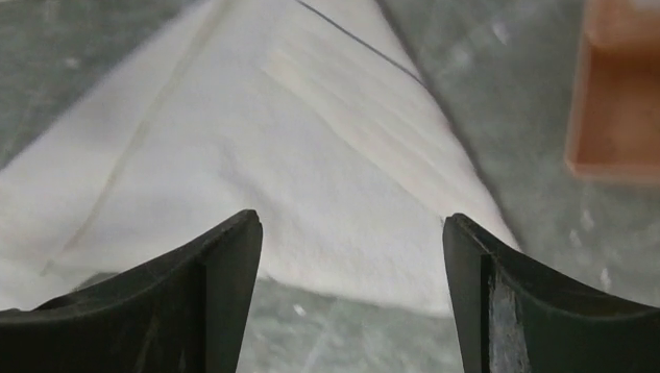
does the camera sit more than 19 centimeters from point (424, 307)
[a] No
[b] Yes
[b] Yes
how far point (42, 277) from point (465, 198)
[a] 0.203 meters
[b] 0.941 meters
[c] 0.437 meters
[c] 0.437 meters
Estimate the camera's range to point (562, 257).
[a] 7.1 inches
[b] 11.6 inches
[b] 11.6 inches
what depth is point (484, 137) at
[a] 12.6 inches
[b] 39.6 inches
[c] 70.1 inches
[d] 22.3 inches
[a] 12.6 inches
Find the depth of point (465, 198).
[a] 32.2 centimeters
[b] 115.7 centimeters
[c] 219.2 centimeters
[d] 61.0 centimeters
[a] 32.2 centimeters
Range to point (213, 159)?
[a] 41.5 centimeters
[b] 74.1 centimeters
[a] 41.5 centimeters
